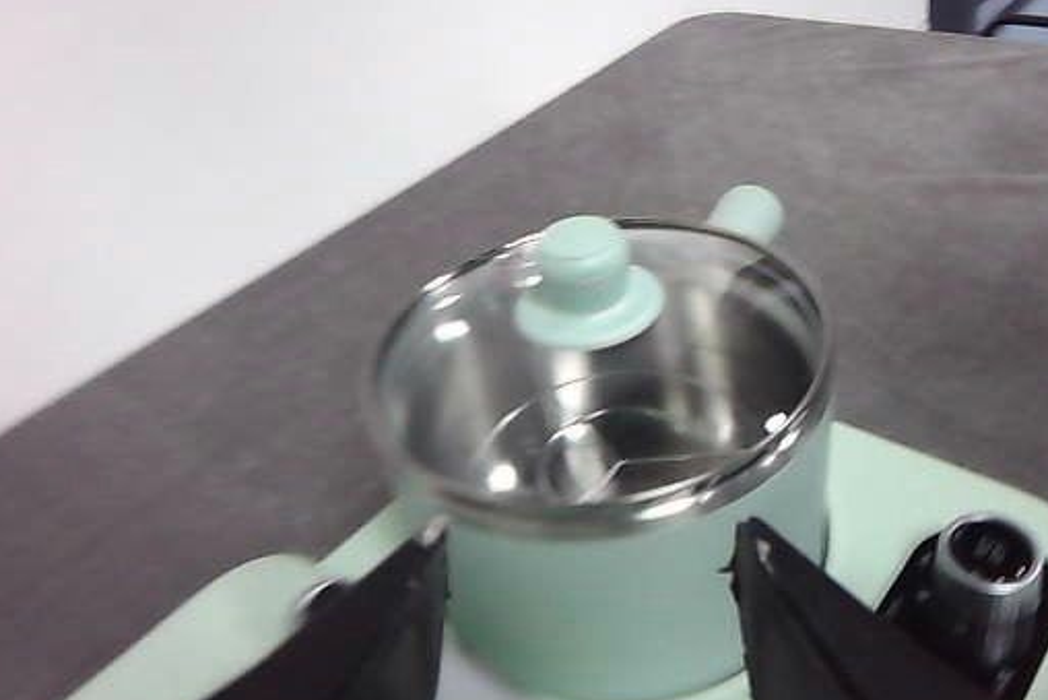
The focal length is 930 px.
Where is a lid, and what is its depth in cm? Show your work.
Pixel: (545, 352)
Opposite edges: (371, 422), (824, 321)
Apparent size = sqrt((824 - 371)**2 + (422 - 321)**2) = 464 px
True size ~ 15.2 cm
Distance from the camera = focal length * true size / apparent size = 930 * 15.2 / 464 = 30.5 cm
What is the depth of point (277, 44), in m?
0.66
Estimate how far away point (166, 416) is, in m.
0.57
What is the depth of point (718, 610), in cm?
28.9
